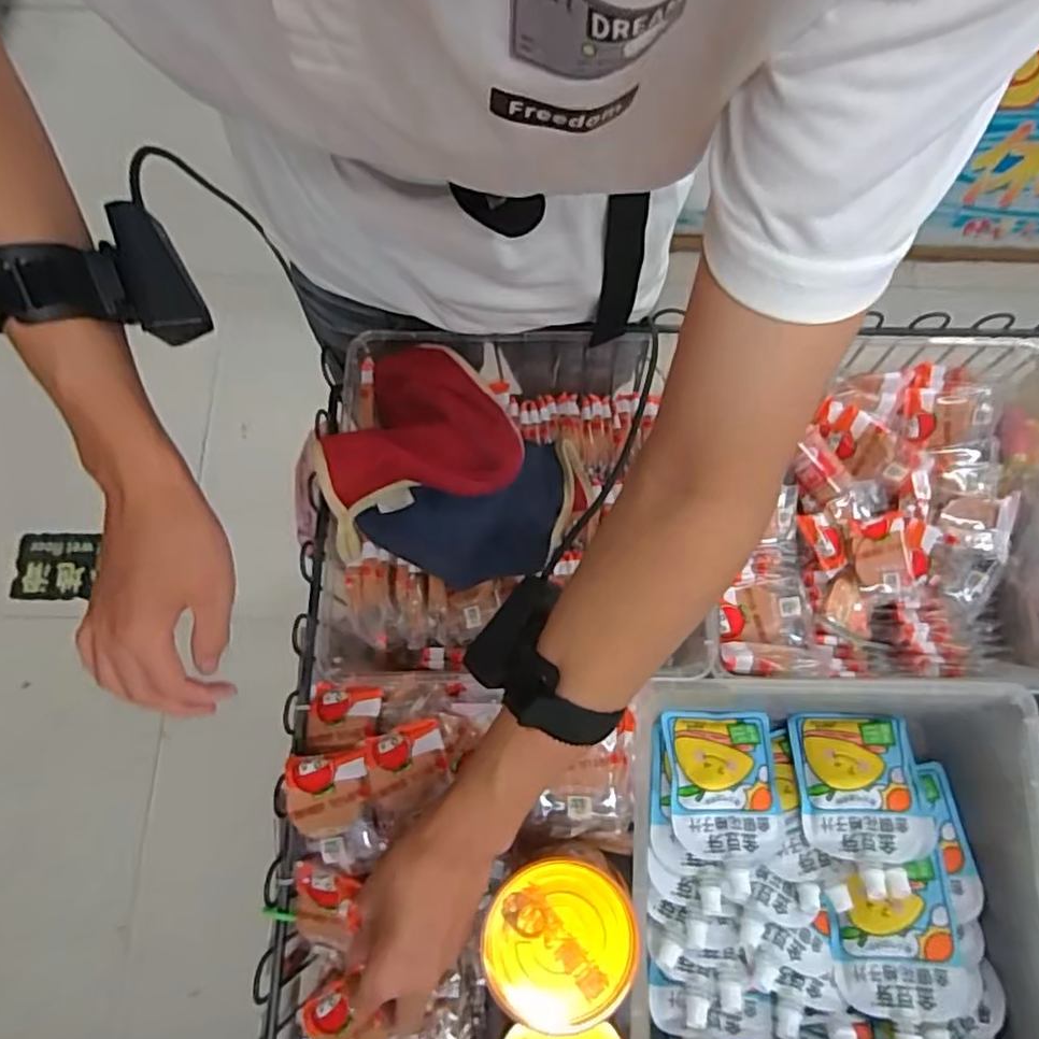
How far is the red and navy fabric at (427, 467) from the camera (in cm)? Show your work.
Opposite edges: (312, 470), (573, 470)
Real span ≈ 21.7 cm
Span in the image = 573 - 312 = 261 px
Focal length ≈ 660 px
Depth = focal length * real span / span in the image = 660 * 21.7 / 261 = 54.9 cm
